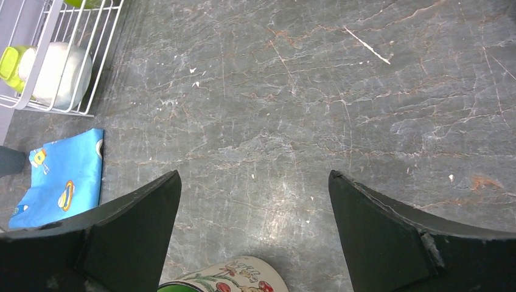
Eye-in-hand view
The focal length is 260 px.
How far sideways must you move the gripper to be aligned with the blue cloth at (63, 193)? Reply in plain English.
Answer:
I'd say 314 millimetres to the left.
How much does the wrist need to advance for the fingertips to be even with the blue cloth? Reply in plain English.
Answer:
I'd say 128 millimetres.
